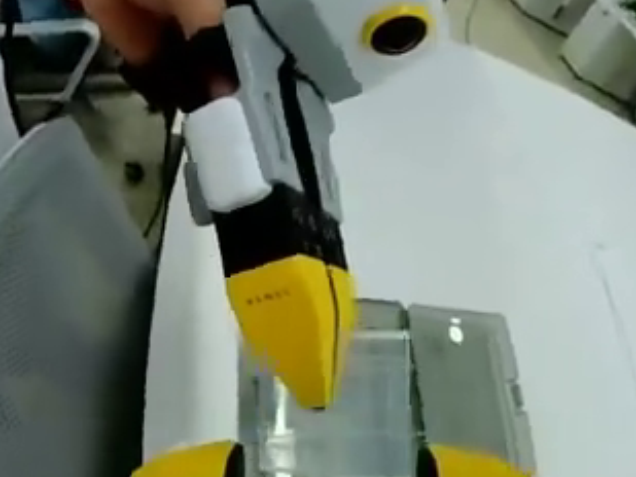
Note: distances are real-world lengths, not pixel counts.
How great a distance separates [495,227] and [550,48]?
402.5 centimetres

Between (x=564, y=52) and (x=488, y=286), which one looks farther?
(x=564, y=52)

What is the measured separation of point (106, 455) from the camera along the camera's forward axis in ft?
0.833

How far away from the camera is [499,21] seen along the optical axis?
3.323 metres

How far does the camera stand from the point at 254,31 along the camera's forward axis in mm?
133

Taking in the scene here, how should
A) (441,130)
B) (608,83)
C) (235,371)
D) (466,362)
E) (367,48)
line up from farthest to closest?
1. (608,83)
2. (441,130)
3. (466,362)
4. (235,371)
5. (367,48)

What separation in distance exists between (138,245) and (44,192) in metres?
0.120

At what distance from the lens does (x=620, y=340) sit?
1.535 ft

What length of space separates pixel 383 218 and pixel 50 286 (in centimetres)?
32.7

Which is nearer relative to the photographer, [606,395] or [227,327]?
[227,327]

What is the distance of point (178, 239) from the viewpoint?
1.211ft

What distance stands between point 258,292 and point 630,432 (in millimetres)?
519

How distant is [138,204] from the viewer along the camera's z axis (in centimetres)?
118.6

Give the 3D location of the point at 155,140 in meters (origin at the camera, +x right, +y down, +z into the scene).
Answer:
(-0.532, -0.323, 1.336)

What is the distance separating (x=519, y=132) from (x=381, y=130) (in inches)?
11.58

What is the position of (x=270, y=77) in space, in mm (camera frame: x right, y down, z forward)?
(-16, -55, 140)

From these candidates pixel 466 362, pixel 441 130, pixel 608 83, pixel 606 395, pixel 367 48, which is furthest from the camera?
pixel 608 83

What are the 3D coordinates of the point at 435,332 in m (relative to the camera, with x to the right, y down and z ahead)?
(0.100, 0.080, 0.358)

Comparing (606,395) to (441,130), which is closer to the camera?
(606,395)

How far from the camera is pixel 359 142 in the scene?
1.687ft

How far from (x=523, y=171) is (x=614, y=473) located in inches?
17.49

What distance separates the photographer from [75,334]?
253 millimetres

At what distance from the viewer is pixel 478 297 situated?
43.4 cm
